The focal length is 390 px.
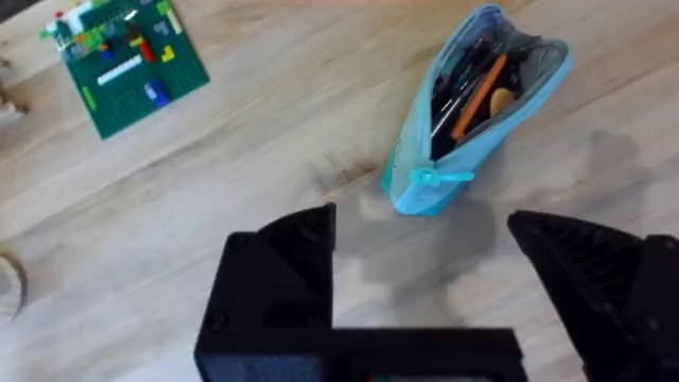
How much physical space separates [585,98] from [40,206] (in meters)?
0.696

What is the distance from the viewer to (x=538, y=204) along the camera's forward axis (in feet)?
1.486

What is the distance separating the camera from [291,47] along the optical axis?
19.56 inches

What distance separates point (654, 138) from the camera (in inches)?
17.64

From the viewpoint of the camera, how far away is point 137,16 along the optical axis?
0.512m

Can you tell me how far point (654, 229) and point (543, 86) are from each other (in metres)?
0.225

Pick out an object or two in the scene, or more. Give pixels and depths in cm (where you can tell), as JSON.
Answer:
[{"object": "green brick plate", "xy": [125, 64], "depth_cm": 50.9}, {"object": "orange pen", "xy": [479, 96], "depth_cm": 43.1}, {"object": "bag", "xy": [526, 90]}]

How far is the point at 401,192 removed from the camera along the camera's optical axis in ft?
1.342

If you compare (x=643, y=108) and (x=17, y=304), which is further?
(x=17, y=304)

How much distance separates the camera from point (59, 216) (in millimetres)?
502

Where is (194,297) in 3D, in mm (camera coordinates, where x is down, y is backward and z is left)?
(127, -478, 175)

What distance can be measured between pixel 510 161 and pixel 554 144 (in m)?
0.054

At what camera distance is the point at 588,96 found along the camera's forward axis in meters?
0.459

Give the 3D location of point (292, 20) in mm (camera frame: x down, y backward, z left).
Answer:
(-226, -500, 57)

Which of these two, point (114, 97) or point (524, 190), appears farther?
point (114, 97)

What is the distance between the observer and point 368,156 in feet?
1.561

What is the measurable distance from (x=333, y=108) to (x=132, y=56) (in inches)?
10.88

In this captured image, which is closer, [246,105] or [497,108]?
[497,108]
